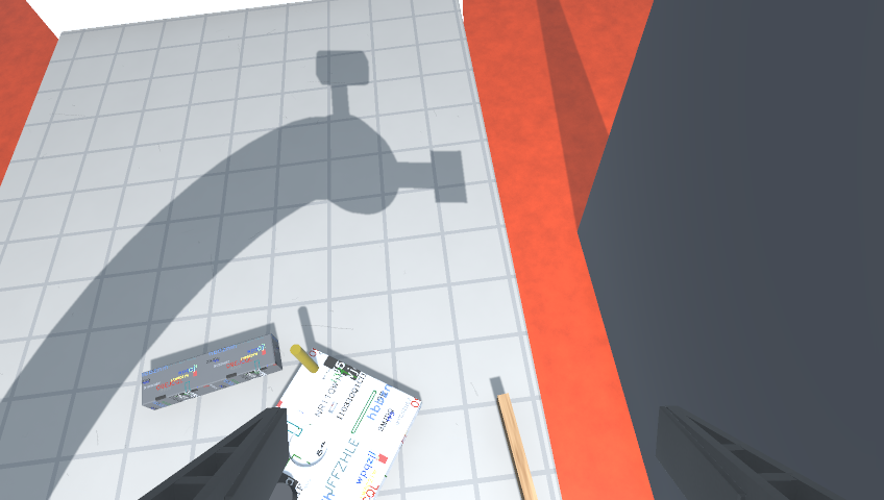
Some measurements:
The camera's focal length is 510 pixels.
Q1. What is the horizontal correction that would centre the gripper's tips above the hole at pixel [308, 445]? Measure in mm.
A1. 140 mm

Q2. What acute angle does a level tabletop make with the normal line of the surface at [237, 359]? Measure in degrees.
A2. 90 degrees

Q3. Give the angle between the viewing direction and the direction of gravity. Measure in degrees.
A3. 30 degrees

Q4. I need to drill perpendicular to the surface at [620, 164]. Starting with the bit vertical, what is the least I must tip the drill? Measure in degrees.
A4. 90 degrees

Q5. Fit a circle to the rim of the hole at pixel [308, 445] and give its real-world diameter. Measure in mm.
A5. 33 mm

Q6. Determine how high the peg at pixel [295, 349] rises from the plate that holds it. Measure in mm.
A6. 52 mm

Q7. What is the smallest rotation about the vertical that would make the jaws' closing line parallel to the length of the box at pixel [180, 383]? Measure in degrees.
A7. 17 degrees

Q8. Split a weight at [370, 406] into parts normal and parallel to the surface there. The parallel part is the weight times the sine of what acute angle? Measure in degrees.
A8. 0 degrees

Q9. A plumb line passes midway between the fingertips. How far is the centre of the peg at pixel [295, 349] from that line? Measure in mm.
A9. 171 mm

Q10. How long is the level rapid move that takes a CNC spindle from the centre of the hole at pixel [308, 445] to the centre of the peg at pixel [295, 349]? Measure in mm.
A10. 64 mm

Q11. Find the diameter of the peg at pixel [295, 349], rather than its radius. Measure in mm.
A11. 9 mm

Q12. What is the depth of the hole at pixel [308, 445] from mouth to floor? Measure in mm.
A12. 4 mm

